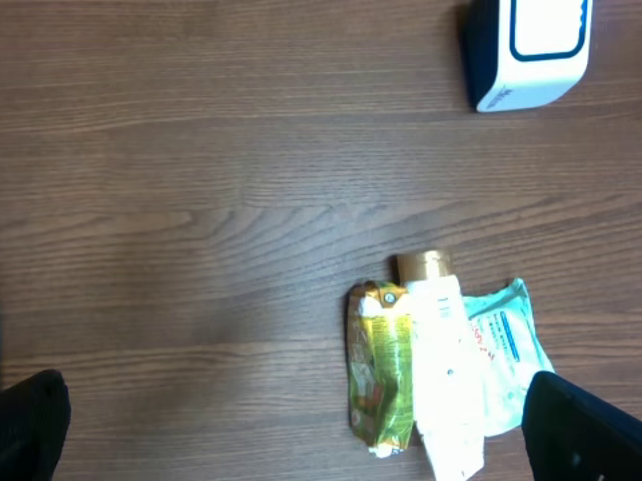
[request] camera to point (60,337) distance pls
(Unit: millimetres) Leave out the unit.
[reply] 369
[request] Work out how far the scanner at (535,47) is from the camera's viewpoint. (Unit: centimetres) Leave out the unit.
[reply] 39.8
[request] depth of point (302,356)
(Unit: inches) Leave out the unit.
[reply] 15.9
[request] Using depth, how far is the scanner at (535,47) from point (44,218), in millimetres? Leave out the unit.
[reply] 467
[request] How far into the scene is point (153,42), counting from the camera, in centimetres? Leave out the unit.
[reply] 40.8
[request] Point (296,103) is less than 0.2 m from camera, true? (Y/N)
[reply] N
